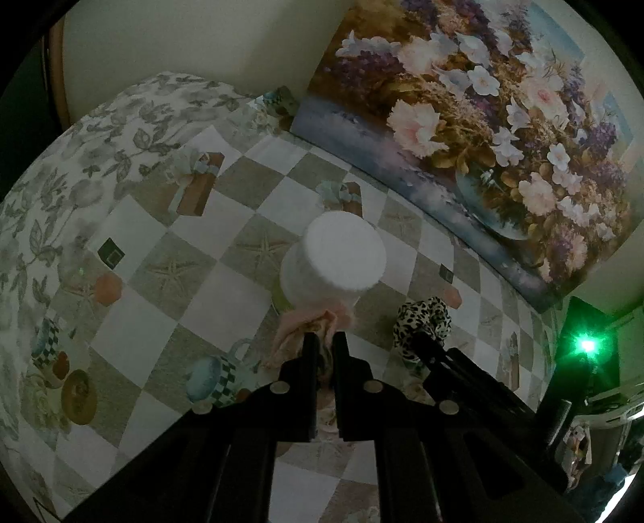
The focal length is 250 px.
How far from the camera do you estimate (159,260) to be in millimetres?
192

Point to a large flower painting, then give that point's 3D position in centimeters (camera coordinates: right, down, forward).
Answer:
(483, 121), at (20.7, -19.8, 21.7)

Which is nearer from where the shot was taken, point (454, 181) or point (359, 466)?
point (359, 466)

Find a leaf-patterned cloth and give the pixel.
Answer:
[81,161]

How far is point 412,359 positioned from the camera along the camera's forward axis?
0.667 ft

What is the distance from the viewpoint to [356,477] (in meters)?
0.17

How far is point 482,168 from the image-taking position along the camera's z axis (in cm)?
26.2

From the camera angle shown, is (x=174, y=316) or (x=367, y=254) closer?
(x=367, y=254)

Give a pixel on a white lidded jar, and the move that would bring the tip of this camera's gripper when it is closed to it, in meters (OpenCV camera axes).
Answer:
(338, 258), offset (0.010, -0.045, 0.001)

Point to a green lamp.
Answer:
[588,346]

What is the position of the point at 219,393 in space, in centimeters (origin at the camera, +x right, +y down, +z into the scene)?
(-8.3, 9.5, 17.2)

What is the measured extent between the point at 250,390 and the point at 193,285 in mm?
103

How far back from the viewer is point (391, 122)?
26.8cm

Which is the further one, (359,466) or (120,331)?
(359,466)

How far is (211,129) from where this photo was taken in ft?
0.81

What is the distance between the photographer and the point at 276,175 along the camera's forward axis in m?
0.28

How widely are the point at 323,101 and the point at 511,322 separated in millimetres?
445

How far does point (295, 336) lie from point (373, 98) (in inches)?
11.72

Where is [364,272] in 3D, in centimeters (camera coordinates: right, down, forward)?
(2.4, -0.2, 13.4)

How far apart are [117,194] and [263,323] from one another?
0.23 meters

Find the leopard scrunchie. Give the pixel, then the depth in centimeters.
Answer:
(423, 320), 20.0 centimeters

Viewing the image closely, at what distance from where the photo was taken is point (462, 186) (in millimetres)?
292

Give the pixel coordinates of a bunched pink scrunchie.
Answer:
(288,332)
